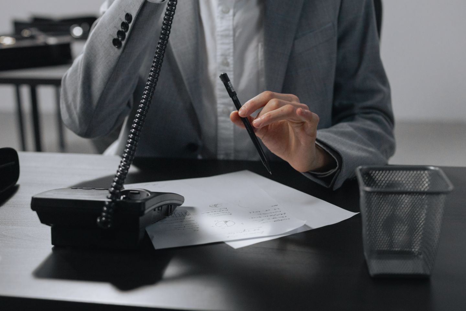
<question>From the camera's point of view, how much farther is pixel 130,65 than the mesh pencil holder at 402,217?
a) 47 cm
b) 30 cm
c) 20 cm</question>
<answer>b) 30 cm</answer>
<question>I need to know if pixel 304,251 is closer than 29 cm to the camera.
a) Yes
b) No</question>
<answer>b) No</answer>
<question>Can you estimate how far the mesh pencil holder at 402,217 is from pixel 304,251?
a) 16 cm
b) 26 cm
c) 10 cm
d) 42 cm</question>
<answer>c) 10 cm</answer>
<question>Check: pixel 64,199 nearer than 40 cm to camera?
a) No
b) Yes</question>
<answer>a) No</answer>
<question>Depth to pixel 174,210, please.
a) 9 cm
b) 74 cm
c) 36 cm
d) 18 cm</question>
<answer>b) 74 cm</answer>
